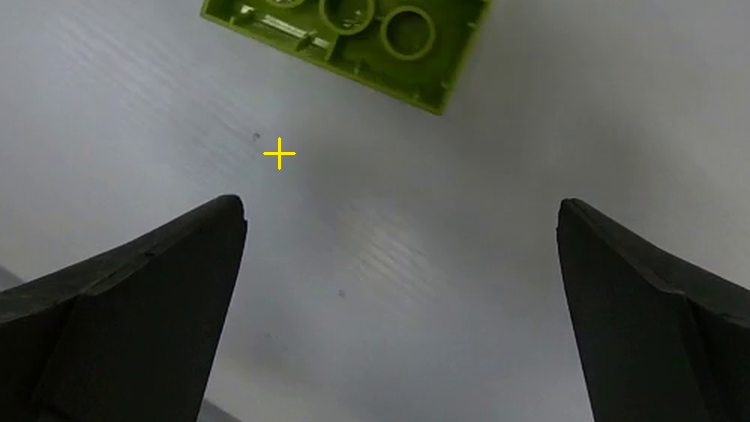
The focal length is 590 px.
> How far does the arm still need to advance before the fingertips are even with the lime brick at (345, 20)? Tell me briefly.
Roughly 3.5 cm ahead of the tips.
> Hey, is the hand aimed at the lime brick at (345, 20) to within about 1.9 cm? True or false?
false
